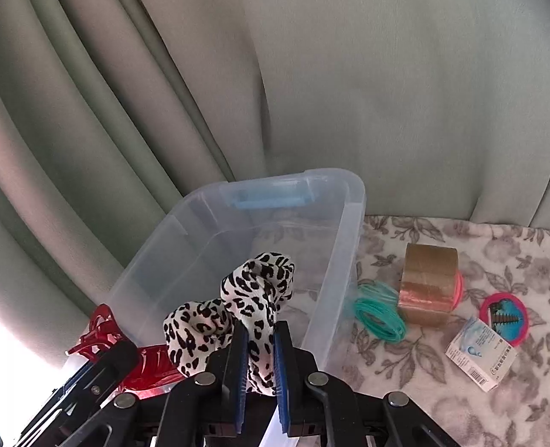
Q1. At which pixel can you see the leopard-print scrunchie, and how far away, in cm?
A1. (249, 295), 13 centimeters

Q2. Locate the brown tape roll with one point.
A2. (429, 283)

